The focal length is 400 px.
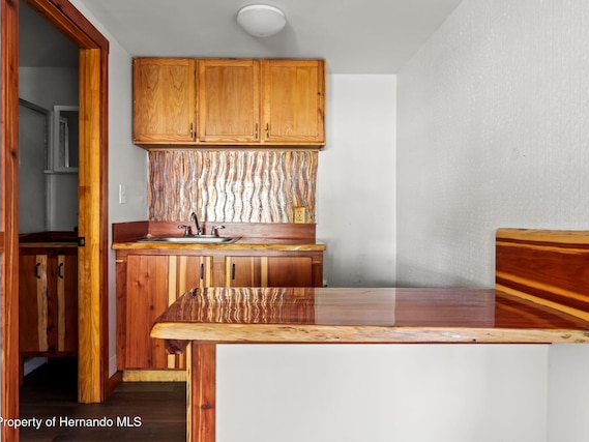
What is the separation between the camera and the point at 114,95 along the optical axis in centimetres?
267

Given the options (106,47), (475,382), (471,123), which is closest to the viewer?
(475,382)

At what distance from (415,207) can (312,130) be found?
0.95 metres

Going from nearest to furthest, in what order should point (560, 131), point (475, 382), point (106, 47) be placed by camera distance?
1. point (475, 382)
2. point (560, 131)
3. point (106, 47)

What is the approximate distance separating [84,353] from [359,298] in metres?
1.94

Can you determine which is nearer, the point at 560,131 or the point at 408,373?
the point at 408,373

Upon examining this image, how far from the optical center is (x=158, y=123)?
2.95 metres

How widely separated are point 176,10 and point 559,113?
6.67 feet

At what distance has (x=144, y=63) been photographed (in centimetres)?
295

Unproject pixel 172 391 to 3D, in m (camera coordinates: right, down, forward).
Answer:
(-0.80, 1.12, 2.58)

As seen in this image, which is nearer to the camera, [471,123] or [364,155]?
[471,123]

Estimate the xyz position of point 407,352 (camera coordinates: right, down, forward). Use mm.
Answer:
(323, 377, 1144)

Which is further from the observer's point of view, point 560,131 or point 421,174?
point 421,174

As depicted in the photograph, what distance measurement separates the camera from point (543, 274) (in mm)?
1293

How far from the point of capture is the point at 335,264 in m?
3.40

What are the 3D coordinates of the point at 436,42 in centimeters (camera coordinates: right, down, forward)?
(89, -112, 252)

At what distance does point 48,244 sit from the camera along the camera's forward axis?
2.70m

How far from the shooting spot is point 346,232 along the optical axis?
3.40 metres

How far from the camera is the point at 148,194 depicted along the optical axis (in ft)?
10.8

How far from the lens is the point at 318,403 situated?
114cm

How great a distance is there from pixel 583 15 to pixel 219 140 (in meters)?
2.24

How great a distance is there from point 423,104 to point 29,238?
3095 millimetres

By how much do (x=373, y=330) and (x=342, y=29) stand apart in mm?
2174
